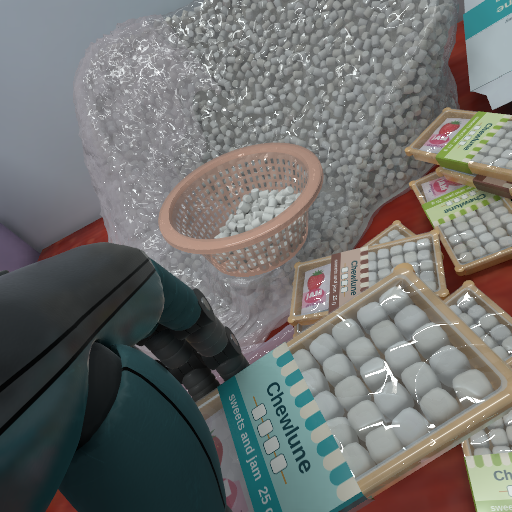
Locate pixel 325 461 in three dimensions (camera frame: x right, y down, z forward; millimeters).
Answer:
(23, 69, 149)

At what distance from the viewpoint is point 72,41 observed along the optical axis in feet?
2.162

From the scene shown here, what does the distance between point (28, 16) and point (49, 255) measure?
439 mm

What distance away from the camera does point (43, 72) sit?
0.687 metres

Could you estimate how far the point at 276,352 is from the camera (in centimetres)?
18.9

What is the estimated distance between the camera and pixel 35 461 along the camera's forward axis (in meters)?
0.062

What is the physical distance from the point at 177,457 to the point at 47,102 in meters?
0.768

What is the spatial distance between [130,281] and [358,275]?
30.4 centimetres

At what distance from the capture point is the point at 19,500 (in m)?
0.060

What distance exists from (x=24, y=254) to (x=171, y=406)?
92.2cm

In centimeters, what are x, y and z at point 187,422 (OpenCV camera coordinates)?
(-1.4, 3.4, 9.1)

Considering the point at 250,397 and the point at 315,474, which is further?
the point at 250,397

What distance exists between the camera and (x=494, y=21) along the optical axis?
508 millimetres

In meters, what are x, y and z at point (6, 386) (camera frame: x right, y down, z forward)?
(-0.035, 0.018, 0.062)

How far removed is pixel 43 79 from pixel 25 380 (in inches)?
29.82

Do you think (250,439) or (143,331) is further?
(250,439)

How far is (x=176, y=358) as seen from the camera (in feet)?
0.635

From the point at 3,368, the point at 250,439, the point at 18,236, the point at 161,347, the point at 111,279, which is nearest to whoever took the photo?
the point at 3,368

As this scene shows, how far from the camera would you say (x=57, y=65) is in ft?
2.235

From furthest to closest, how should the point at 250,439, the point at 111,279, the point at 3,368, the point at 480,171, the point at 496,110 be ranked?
the point at 496,110 > the point at 480,171 > the point at 250,439 > the point at 111,279 > the point at 3,368

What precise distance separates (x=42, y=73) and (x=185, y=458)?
0.753 metres

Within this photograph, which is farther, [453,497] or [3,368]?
[453,497]

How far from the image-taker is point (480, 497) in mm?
273
